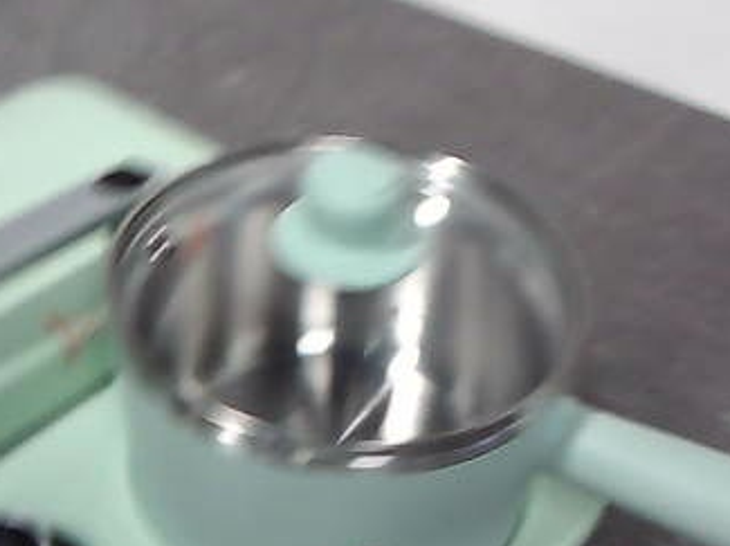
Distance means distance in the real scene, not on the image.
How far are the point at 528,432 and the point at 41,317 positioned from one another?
0.639 feet

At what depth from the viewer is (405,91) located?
2.441 ft

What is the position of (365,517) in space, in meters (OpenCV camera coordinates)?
(0.000, 0.074, 0.299)

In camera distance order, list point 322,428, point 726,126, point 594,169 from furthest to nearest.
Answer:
point 726,126 → point 594,169 → point 322,428

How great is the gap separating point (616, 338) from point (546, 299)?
0.725 ft

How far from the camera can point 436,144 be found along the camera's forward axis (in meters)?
0.689

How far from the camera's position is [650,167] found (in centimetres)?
69.1

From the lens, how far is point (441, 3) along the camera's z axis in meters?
0.863

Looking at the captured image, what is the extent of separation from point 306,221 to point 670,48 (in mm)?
520

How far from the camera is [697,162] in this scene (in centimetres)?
69.9

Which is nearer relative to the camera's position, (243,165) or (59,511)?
(59,511)

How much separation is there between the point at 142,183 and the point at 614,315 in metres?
0.285

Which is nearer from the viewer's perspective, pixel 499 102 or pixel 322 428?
pixel 322 428

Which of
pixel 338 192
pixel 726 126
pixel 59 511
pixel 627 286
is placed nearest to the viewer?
pixel 338 192

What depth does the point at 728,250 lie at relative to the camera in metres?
0.624

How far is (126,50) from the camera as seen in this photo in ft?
2.475

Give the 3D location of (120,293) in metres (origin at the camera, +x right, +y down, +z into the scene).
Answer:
(-0.080, 0.007, 0.329)

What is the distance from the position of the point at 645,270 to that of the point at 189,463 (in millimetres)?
371

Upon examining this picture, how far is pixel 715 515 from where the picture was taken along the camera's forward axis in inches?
12.45

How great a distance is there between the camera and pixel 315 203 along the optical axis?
31.3 cm

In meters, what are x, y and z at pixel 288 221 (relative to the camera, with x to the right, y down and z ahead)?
(-0.025, -0.017, 0.330)
